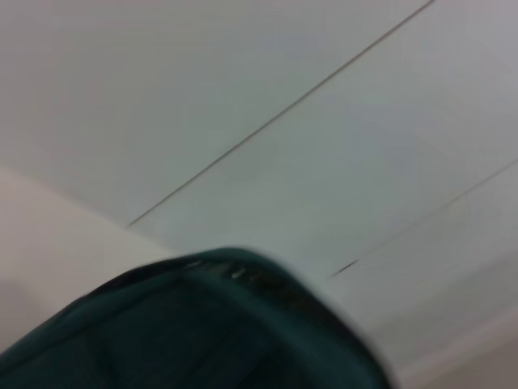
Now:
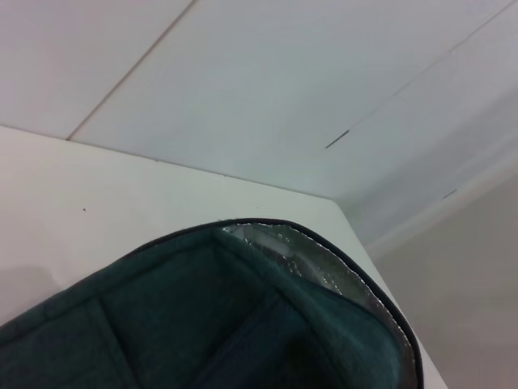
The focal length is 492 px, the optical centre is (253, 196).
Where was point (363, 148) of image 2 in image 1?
[346, 298]
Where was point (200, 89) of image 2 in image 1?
[223, 216]
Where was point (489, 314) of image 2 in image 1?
out of view
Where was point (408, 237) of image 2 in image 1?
out of view
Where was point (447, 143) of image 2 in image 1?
[418, 307]
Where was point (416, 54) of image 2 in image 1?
[394, 217]
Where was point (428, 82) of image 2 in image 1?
[403, 243]
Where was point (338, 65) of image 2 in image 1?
[333, 214]
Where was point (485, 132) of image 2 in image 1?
[451, 302]
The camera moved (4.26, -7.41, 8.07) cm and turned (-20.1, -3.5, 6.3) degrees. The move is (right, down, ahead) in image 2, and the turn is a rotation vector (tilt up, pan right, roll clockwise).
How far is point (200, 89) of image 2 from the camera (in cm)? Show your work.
In image 1: (223, 216)
Lens distortion: small
With the camera's turn undone = (223, 216) rotated by (20.1, 3.5, -6.3) degrees = (245, 40)
Parallax in y = 40 − 89 = -49 px
Pixels from centre = 40 − 196 = -156 px
Depth = (focal length × move down − pixels from centre × move ahead) / parallax = (492 × (-7.41) − (-156) × 8.07) / (-49) = (-3645.72 − (-1258.92)) / (-49) = -2386.8 / (-49) = 48.7 cm
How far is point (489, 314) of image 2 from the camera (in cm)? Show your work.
In image 1: out of view, so can't triangulate
Estimated depth ≈ 145.8 cm
